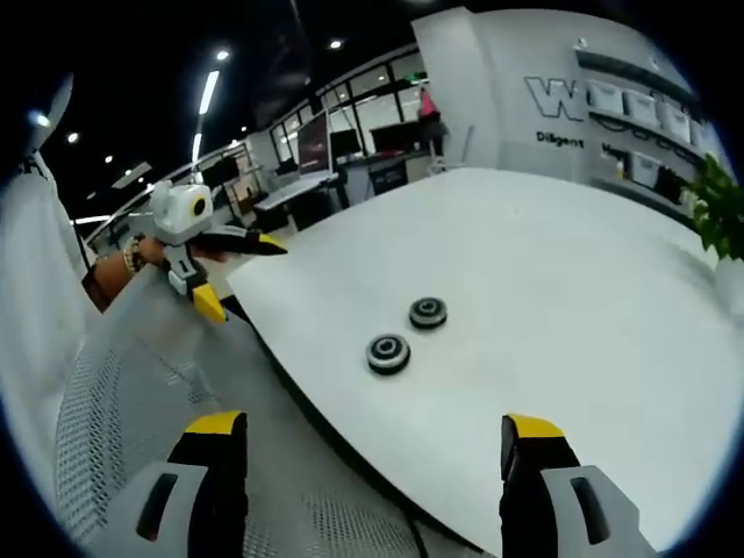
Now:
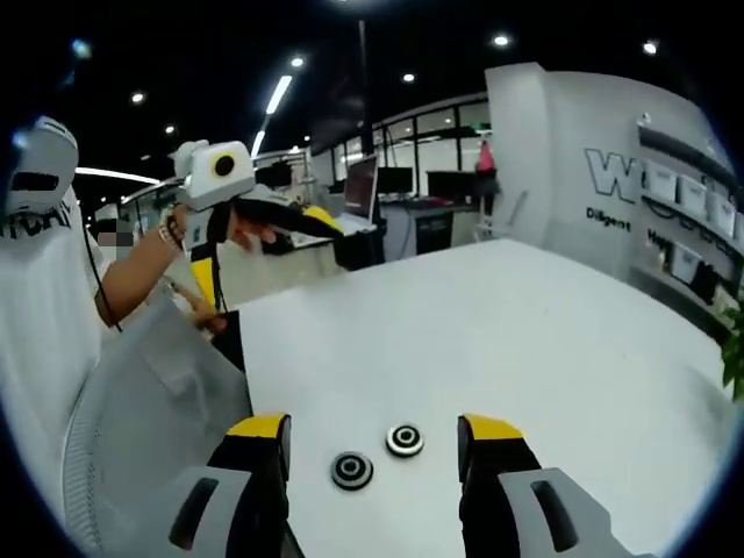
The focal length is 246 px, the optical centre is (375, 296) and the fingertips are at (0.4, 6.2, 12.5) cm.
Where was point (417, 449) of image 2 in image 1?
[442, 318]
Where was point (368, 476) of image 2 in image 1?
[405, 354]
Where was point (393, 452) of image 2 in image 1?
[419, 326]
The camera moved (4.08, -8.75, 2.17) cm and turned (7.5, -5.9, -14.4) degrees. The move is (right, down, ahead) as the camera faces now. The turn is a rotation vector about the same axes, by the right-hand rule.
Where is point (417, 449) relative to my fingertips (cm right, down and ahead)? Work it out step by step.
Same point in image 1: (442, 318)
Lens distortion: too large to triangulate
Depth by eye ≈ 22.1 cm
Right of the camera ≈ 4.5 cm
Down from the camera ≈ 16.1 cm
From the fingertips = (right, down, depth) - fingertips = (4.5, 16.1, 22.1) - (0.4, 6.2, 12.5) = (4.1, 9.9, 9.6) cm
Between the fingers? no
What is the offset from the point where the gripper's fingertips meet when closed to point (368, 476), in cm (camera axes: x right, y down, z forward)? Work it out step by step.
Same point in image 1: (405, 354)
Lens distortion: too large to triangulate
Depth by eye ≈ 19.5 cm
Right of the camera ≈ -0.7 cm
Down from the camera ≈ 17.8 cm
From the fingertips = (right, down, depth) - fingertips = (-0.7, 17.8, 19.5) - (0.4, 6.2, 12.5) = (-1.1, 11.6, 7.0) cm
Between the fingers? no
